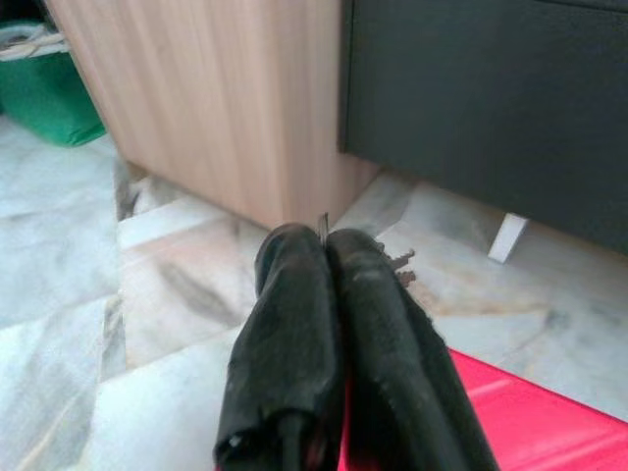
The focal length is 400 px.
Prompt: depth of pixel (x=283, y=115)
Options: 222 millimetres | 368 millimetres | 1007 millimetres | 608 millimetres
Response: 608 millimetres

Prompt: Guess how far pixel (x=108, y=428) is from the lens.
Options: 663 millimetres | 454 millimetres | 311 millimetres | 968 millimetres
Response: 663 millimetres

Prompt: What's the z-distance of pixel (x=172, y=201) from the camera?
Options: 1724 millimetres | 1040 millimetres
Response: 1040 millimetres

